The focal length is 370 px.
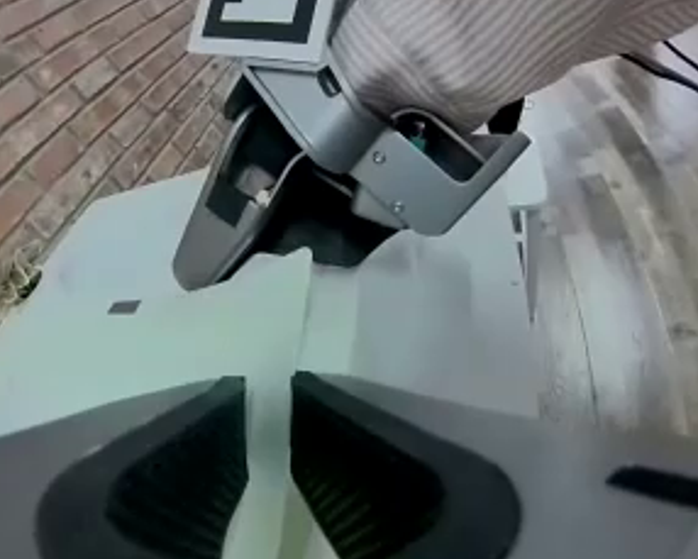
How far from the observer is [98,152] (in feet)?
1.739

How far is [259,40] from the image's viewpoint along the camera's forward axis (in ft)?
0.404

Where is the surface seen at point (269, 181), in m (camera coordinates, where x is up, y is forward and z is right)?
(0.046, 0.168, -0.037)

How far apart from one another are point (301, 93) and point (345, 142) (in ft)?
0.087

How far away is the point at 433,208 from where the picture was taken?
0.534 ft

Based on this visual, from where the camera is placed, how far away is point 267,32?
122mm

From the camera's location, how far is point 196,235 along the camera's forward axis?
178 millimetres

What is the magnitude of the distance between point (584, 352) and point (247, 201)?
2.984ft

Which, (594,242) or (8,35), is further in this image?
(594,242)

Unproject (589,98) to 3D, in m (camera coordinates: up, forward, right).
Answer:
(0.650, 1.285, 0.995)

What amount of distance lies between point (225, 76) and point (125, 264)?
783 millimetres

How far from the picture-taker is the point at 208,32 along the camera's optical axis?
12.6cm

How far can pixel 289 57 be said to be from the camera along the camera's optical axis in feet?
0.405

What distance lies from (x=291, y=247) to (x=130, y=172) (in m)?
0.572

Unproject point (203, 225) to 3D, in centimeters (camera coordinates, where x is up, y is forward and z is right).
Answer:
(2.5, 17.4, -7.2)

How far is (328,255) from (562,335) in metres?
0.847

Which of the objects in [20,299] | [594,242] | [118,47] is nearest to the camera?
[20,299]

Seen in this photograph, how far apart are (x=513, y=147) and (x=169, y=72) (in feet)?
2.753

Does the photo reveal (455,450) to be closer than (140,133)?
Yes

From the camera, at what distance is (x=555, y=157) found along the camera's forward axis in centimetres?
119.2

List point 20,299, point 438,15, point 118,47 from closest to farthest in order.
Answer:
1. point 438,15
2. point 20,299
3. point 118,47

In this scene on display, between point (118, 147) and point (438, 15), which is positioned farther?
point (118, 147)

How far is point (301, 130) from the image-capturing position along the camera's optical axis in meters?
0.137
